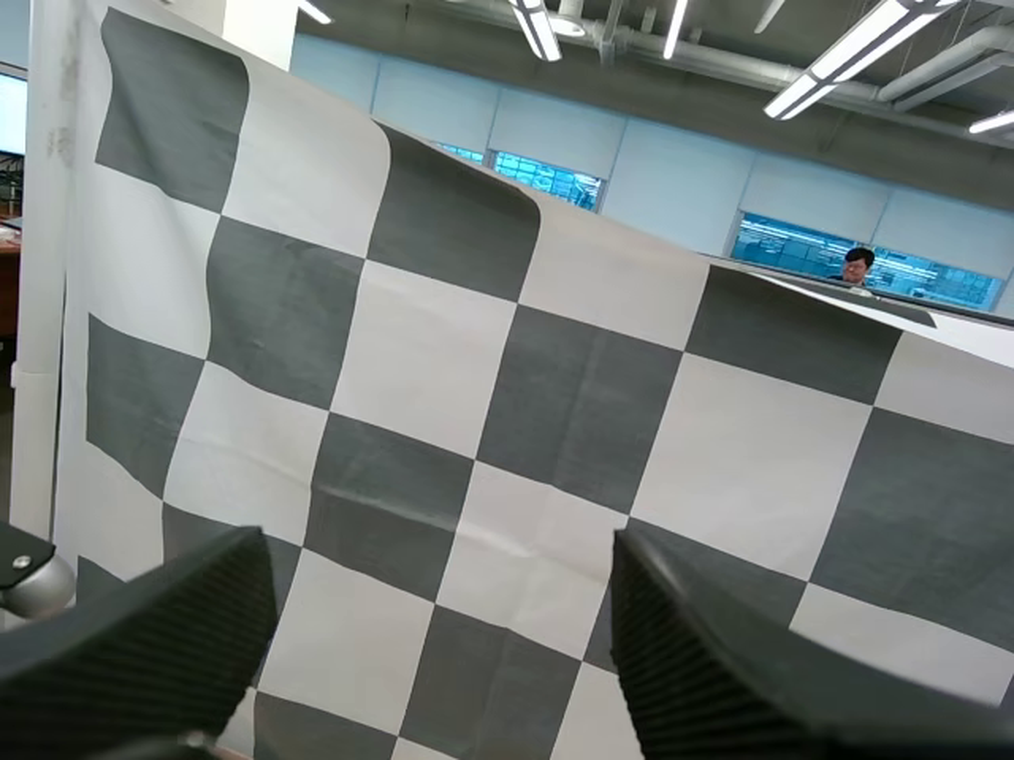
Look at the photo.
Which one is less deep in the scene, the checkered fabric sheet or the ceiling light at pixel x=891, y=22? checkered fabric sheet
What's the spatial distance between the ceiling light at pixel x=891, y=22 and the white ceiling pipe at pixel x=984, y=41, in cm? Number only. 95.0
